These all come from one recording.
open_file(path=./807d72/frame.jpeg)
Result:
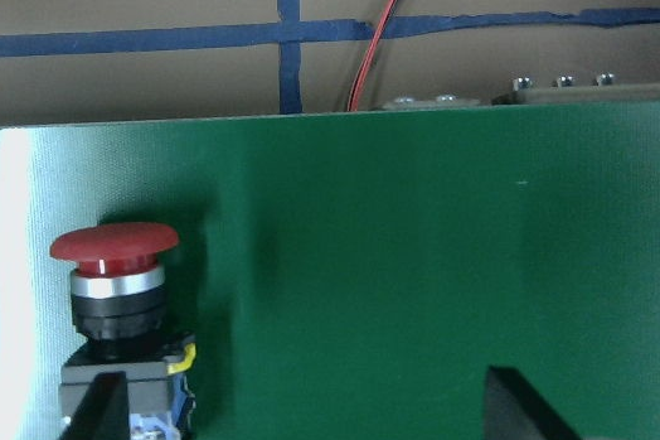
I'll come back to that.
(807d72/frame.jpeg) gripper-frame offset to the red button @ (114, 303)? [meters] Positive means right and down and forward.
-0.057, -0.014, 0.025
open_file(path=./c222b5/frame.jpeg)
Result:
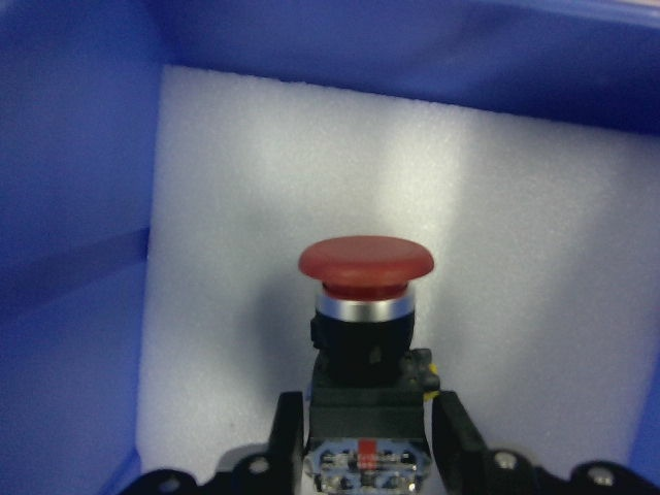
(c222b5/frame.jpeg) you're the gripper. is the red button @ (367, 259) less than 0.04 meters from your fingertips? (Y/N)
N.
